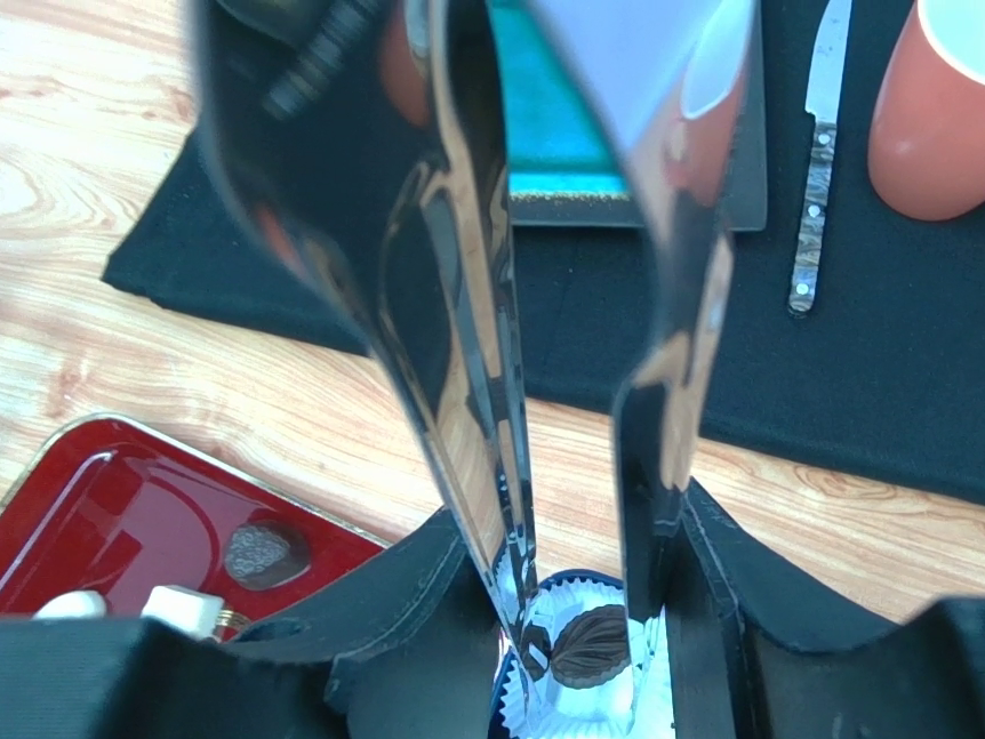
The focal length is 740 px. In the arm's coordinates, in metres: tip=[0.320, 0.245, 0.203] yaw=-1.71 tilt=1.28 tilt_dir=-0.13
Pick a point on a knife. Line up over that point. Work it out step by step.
Knife: pixel (831, 47)
Where the gripper would land: (601, 613)
Error right in the image ≈ 0.134 m
Error up in the image ≈ 0.307 m
Image right, in the arm's axes = (cos(yaw), sin(yaw)) = (cos(-1.71), sin(-1.71)) = (-0.139, -0.990)
Image up, in the arm's axes = (-sin(yaw), cos(yaw)) = (0.990, -0.139)
Move = error right · image right + error up · image up = 0.134 · (-0.139, -0.990) + 0.307 · (0.990, -0.139) = (0.285, -0.175) m
Target = tip + move = (0.320, 0.245) + (0.285, -0.175) = (0.605, 0.070) m
Length of the move = √(0.285² + (-0.175)²) = 0.334 m
Already lined up (within 0.02 m)? 0.334 ≥ 0.02, so no
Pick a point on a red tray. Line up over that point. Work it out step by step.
Red tray: pixel (114, 521)
Where the gripper would land: (601, 613)
Error right in the image ≈ -0.227 m
Error up in the image ≈ 0.042 m
Image right, in the arm's axes = (cos(yaw), sin(yaw)) = (cos(-1.71), sin(-1.71)) = (-0.139, -0.990)
Image up, in the arm's axes = (-sin(yaw), cos(yaw)) = (0.990, -0.139)
Move = error right · image right + error up · image up = -0.227 · (-0.139, -0.990) + 0.042 · (0.990, -0.139) = (0.073, 0.219) m
Target = tip + move = (0.320, 0.245) + (0.073, 0.219) = (0.393, 0.464) m
Length of the move = √(0.073² + 0.219²) = 0.231 m
Already lined up (within 0.02 m)? 0.231 ≥ 0.02, so no
